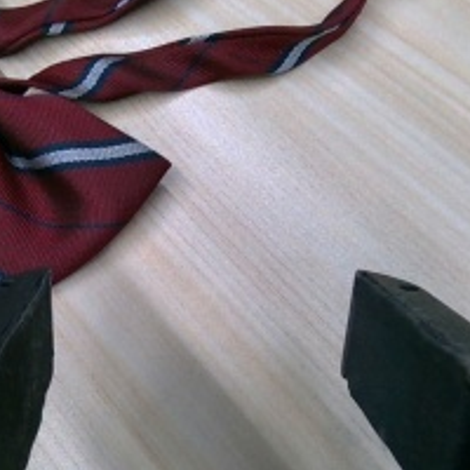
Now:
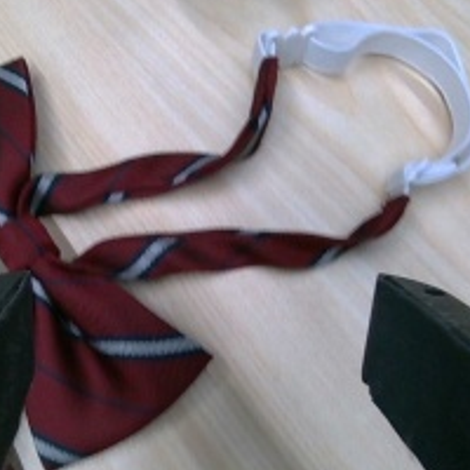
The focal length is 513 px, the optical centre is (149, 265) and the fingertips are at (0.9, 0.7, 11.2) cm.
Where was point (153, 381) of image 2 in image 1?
[107, 195]
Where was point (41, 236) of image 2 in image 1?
out of view
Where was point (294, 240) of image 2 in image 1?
[250, 40]
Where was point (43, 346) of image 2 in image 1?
out of view
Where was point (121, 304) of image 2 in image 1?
[63, 112]
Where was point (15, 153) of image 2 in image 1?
out of view
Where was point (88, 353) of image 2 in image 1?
[35, 179]
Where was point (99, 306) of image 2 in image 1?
[42, 118]
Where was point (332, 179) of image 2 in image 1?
out of view
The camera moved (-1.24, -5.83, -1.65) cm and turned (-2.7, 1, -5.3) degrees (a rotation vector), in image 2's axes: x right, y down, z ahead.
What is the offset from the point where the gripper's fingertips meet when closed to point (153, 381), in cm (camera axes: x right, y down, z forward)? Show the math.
Same point in image 1: (107, 195)
Lens distortion: small
Corrected for the turn = (107, 195) rotated by (2.7, -1, 5.3) degrees = (105, 166)
Shift in y = 166 - 381 = -215 px
Pixels from centre = 166 - 265 = -99 px
Depth = (focal length · move down - pixels from centre · move ahead) / shift = (513 · (-5.83) - (-99) · (-1.65)) / (-215) = (-2990.79 - 163.35) / (-215) = -3154.14 / (-215) = 14.7 cm
Right of the camera = (x - centre x) · depth / focal length = (153 - 149) · 14.7 / 513 = 0.1 cm
Down from the camera = (y - centre y) · depth / focal length = (381 - 265) · 14.7 / 513 = 3.3 cm
From the fingertips = (right, down, depth) - fingertips = (0.1, 3.3, 14.7) - (0.9, 0.7, 11.2) = (-0.8, 2.6, 3.5) cm
Is that point where the fingertips would close? no
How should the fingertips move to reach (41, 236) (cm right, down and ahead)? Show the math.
Same point in image 1: out of view, so can't triangulate
Depth by eye ≈ 15.4 cm
Right of the camera = (x - centre x) · depth / focal length = (41 - 149) · 15.4 / 513 = -3.2 cm
Down from the camera = (y - centre y) · depth / focal length = (236 - 265) · 15.4 / 513 = -0.9 cm
From the fingertips = (right, down, depth) - fingertips = (-3.2, -0.9, 15.4) - (0.9, 0.7, 11.2) = (-4.1, -1.6, 4.2) cm
Is that point where the fingertips would close? no
